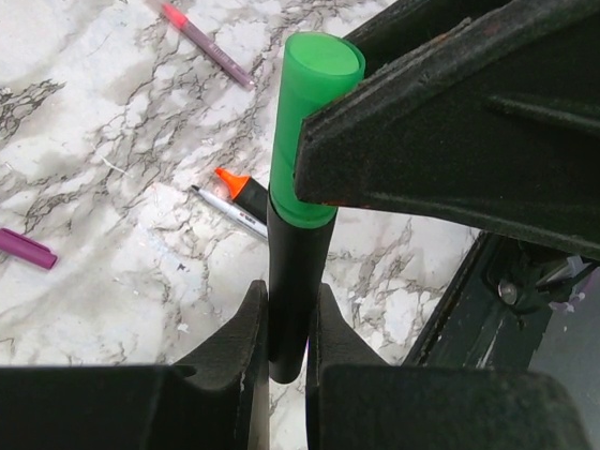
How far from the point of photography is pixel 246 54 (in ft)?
1.386

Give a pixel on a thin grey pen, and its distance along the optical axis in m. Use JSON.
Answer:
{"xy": [228, 212], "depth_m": 0.358}

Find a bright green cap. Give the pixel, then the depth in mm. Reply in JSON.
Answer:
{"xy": [294, 111], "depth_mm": 79}

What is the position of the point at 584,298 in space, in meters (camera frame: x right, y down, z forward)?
(0.390, 0.100, 0.554)

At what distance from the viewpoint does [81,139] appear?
1.078 ft

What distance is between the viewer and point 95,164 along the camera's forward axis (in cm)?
32.8

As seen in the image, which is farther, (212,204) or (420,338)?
(420,338)

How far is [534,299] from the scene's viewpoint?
0.499 m

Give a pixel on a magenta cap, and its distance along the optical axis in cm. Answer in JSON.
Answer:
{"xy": [19, 249], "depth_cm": 28.1}

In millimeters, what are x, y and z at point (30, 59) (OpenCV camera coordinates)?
(-206, -127, 330)

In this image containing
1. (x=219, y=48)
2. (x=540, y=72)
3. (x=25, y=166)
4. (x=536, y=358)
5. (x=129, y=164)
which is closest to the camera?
(x=540, y=72)

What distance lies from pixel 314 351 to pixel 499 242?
18.90 inches

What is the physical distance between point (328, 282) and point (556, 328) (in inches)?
13.00

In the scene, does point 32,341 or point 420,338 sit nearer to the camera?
point 32,341

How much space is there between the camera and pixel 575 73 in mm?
66

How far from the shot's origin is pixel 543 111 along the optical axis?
0.069m

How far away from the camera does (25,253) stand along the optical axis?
282mm

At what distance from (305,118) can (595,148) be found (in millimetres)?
53

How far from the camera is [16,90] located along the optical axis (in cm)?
31.9

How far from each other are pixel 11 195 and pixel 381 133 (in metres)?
0.311

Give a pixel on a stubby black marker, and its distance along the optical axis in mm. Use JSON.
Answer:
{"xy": [296, 275], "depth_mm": 111}

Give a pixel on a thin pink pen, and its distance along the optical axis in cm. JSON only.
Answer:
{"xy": [198, 40], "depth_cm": 39.3}

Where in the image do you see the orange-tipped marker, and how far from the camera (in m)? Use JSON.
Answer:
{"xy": [243, 190], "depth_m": 0.359}
